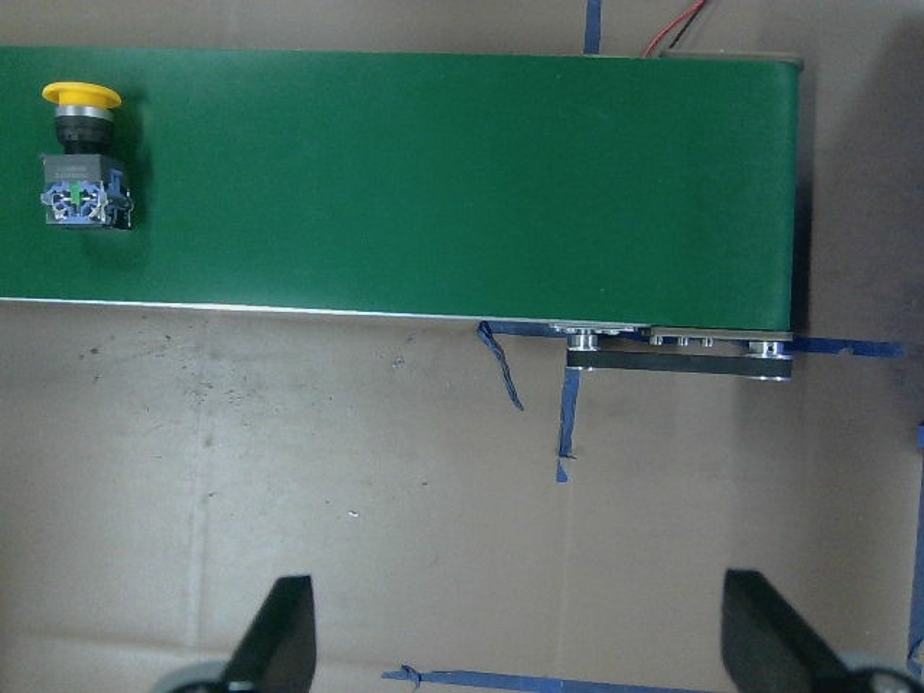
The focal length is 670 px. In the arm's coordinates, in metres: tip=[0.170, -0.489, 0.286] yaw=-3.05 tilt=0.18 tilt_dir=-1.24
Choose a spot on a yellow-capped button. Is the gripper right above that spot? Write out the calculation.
Yellow-capped button: at (59, 93)
Where the gripper would land: (504, 457)
Gap right in the picture ≈ -0.241 m
Gap up in the picture ≈ 0.218 m
Picture right, in the arm's axes = (cos(yaw), sin(yaw)) = (cos(-3.05), sin(-3.05)) = (-0.996, -0.091)
Picture up, in the arm's axes = (-sin(yaw), cos(yaw)) = (0.091, -0.996)
Move = gap right × picture right + gap up × picture up = -0.241 × (-0.996, -0.091) + 0.218 × (0.091, -0.996) = (0.260, -0.195) m
New position = tip + move = (0.170, -0.489) + (0.260, -0.195) = (0.430, -0.684) m
Length of the move = √(0.260² + (-0.195)²) = 0.325 m
Lined up (within 0.02 m)? 0.325 ≥ 0.02, so no
